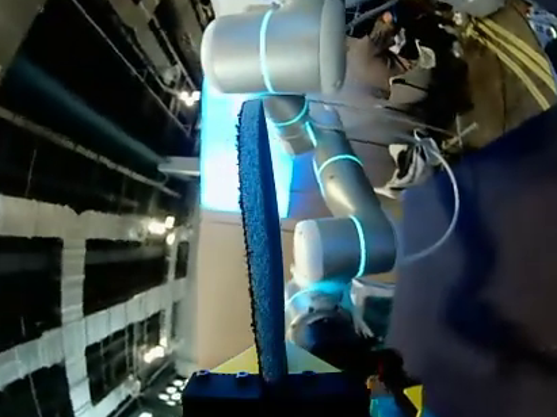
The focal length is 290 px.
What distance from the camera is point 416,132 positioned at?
147.2cm

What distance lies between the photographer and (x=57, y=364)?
294.6 centimetres

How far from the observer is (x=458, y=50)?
1691mm

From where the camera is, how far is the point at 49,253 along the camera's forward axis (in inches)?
125.67

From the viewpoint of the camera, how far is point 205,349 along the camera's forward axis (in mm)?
2424

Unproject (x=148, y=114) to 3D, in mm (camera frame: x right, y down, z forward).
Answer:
(-2740, -2047, 5428)

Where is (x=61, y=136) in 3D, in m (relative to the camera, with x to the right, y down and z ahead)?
(-3.253, -1.178, 3.326)

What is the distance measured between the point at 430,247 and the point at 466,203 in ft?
0.656

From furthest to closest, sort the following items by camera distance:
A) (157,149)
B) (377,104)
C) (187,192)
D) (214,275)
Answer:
(187,192), (157,149), (214,275), (377,104)

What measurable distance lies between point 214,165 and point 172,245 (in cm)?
546.9

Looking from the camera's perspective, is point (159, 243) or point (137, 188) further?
point (159, 243)

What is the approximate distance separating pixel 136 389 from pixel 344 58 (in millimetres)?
7203

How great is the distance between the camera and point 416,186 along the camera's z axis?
0.896 meters

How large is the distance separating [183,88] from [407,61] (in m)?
5.885

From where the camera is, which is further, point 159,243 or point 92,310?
point 159,243

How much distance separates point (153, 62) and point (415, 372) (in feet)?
20.716

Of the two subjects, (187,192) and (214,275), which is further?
(187,192)

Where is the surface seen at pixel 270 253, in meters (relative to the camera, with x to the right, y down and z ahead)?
(-0.002, 0.012, 0.075)

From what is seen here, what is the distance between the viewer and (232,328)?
7.838ft

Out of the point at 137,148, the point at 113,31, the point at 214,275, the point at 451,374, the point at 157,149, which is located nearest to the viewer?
the point at 451,374

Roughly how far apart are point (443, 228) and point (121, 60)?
5502mm

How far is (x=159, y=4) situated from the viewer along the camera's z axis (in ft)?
14.420

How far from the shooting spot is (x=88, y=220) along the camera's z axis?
408.4cm
